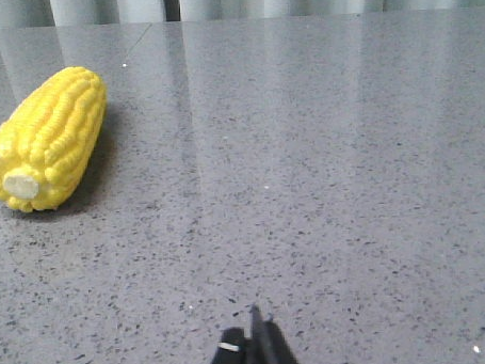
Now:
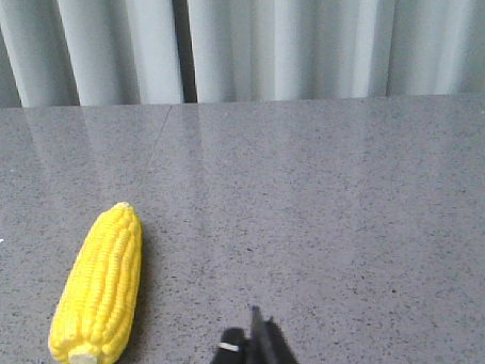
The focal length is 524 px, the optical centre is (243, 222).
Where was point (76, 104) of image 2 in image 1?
[50, 25]
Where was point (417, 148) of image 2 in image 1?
[419, 44]
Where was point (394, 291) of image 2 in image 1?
[399, 143]
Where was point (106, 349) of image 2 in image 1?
[49, 174]
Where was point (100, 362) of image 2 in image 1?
[44, 194]
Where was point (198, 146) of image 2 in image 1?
[179, 50]
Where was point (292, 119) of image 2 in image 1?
[282, 28]
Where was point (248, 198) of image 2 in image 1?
[232, 82]
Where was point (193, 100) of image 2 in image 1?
[176, 20]
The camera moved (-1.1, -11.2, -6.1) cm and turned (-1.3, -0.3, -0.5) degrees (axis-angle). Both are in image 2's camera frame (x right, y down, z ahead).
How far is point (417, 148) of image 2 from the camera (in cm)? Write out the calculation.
Same point in image 1: (419, 44)
Lens distortion: small
Without the rotation = (419, 44) rotated by (1.3, 0.3, 0.5) degrees = (425, 32)
Parallax in y = 32 - 148 = -116 px
Pixels from centre = 32 - 222 = -190 px
Depth = (focal length * move down - pixels from centre * move ahead) / parallax = (524 * (-11.2) - (-190) * (-6.1)) / (-116) = (-5868.8 - 1159) / (-116) = -7027.8 / (-116) = 60.6 cm
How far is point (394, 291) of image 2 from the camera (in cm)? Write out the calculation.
Same point in image 1: (399, 143)
Lens distortion: small
Without the rotation = (399, 143) rotated by (1.3, 0.3, 0.5) degrees = (403, 132)
Parallax in y = 132 - 291 = -159 px
Pixels from centre = 132 - 222 = -90 px
Depth = (focal length * move down - pixels from centre * move ahead) / parallax = (524 * (-11.2) - (-90) * (-6.1)) / (-159) = (-5868.8 - 549) / (-159) = -6417.8 / (-159) = 40.4 cm
